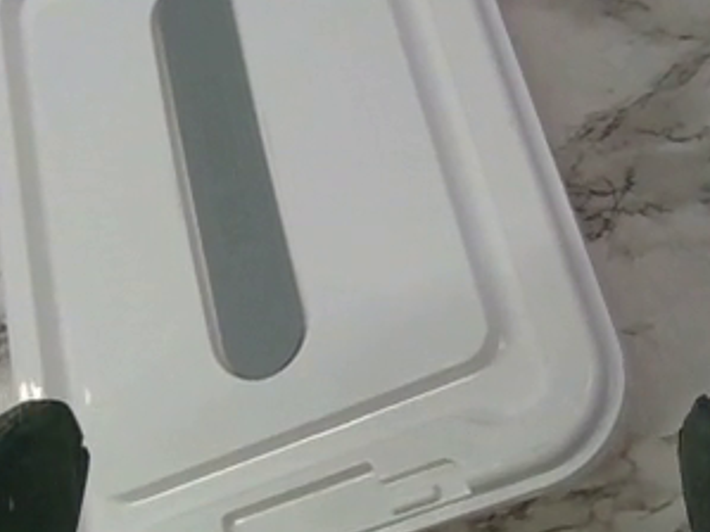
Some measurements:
### I want to know how far the point at (x=580, y=504) is from the camera.
A) 0.953 m B) 1.414 m C) 0.642 m D) 0.433 m
D

### The point at (x=179, y=473) and the point at (x=302, y=236): distance?
A) 0.057 m B) 0.136 m C) 0.088 m
C

### Give me the depth of the point at (x=302, y=236).
A) 0.346 m B) 0.688 m
A

### Depth reading at the point at (x=269, y=314)?
A) 0.161 m B) 0.343 m
B

### For this image, determine the depth of the point at (x=179, y=473).
A) 0.341 m B) 0.191 m C) 0.606 m D) 0.108 m
A

### In this image, which is closer: the point at (x=442, y=200) or the point at (x=654, y=108)?
A) the point at (x=442, y=200) B) the point at (x=654, y=108)
A

### How far does the camera sit from the point at (x=704, y=29)?
A) 0.674 m B) 0.470 m C) 0.328 m D) 0.229 m
B

### Straight-line distance, the point at (x=704, y=29) to the point at (x=580, y=504)?
A) 0.427 m B) 0.224 m C) 0.814 m
B

